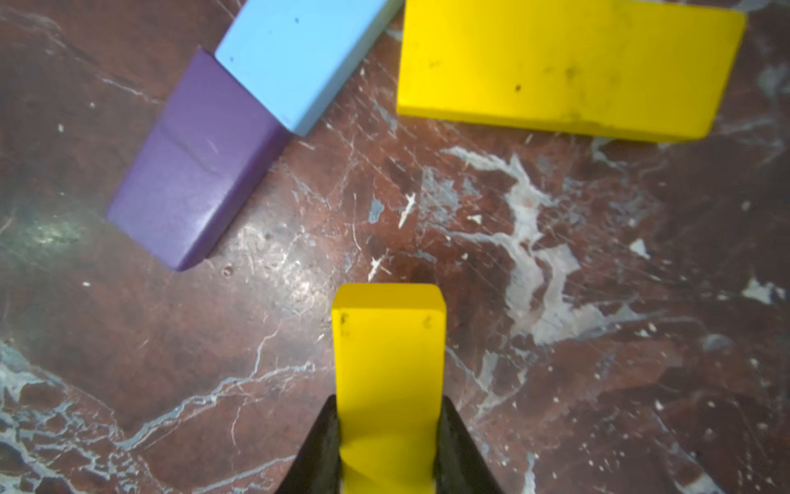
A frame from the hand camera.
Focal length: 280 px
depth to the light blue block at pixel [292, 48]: 78 mm
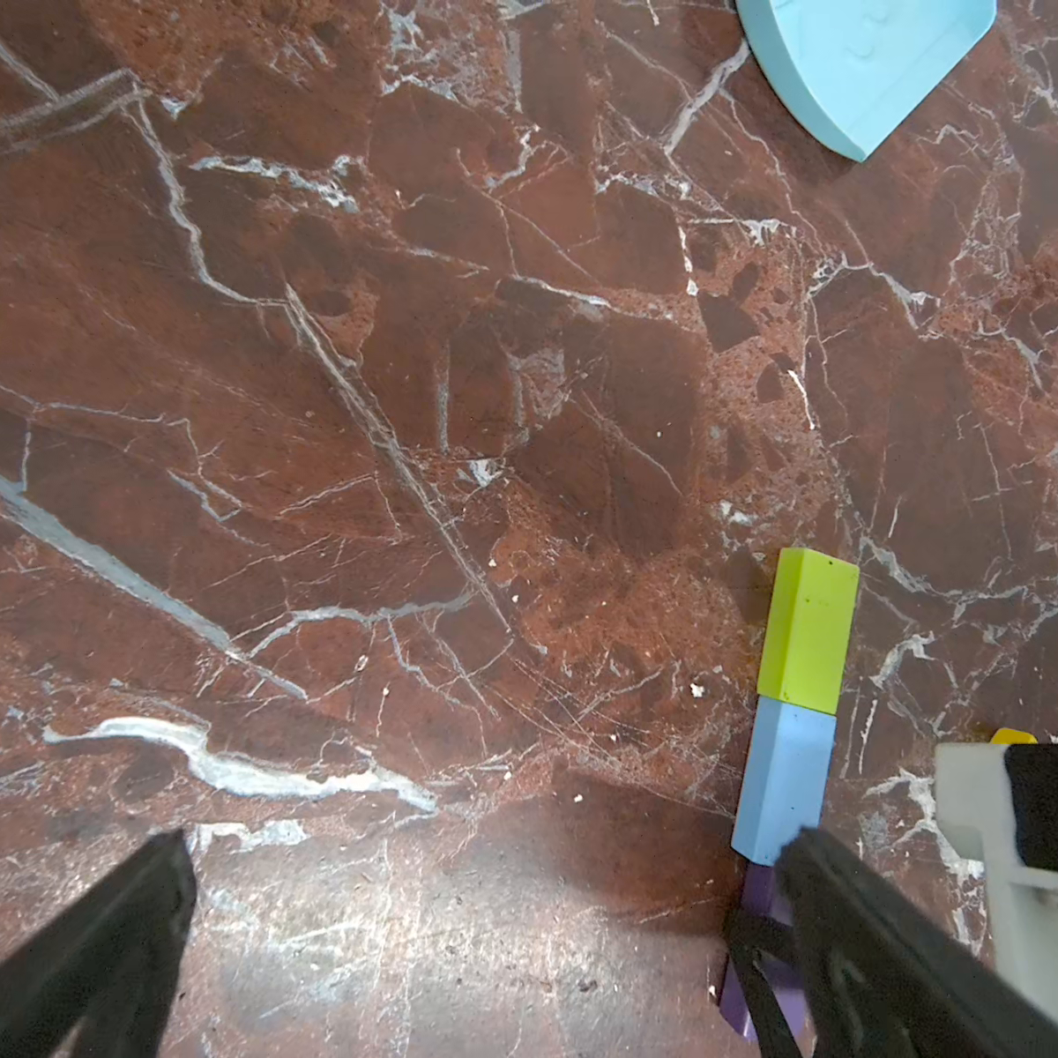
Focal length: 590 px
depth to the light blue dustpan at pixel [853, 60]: 281 mm
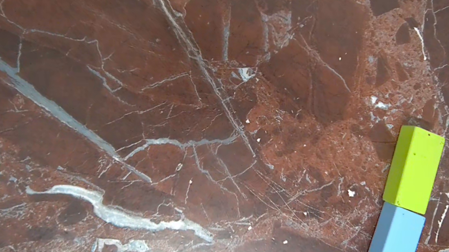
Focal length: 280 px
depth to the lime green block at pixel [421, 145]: 215 mm
